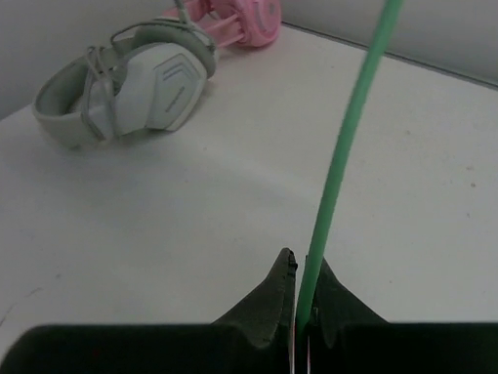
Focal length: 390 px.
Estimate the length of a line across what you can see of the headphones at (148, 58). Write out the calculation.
Actual size ~ 21.4 cm
Endpoints: (82, 145), (186, 9)
Size in pixels = sqrt((186 - 82)**2 + (145 - 9)**2) = 171 px
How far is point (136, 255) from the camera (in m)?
0.372
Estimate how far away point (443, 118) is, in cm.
51.3
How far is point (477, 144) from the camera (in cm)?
47.9
